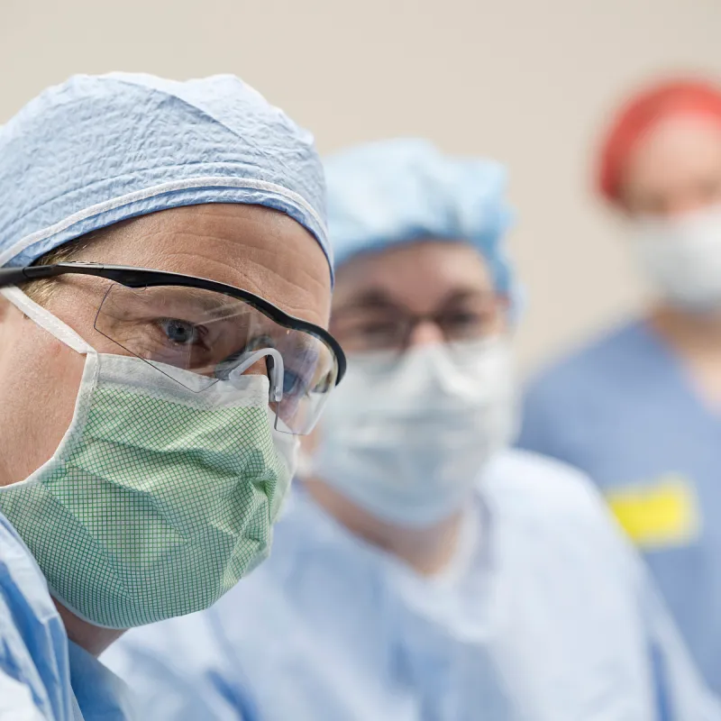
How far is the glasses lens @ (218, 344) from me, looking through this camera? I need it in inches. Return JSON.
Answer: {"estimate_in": 26.9}
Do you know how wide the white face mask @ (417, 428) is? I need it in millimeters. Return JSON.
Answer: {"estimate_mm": 144}
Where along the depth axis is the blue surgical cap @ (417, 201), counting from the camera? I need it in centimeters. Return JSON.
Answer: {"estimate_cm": 98.3}
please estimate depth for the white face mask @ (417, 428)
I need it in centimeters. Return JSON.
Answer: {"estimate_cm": 97.1}
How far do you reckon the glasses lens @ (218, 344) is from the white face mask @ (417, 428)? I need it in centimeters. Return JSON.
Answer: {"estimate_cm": 31.0}
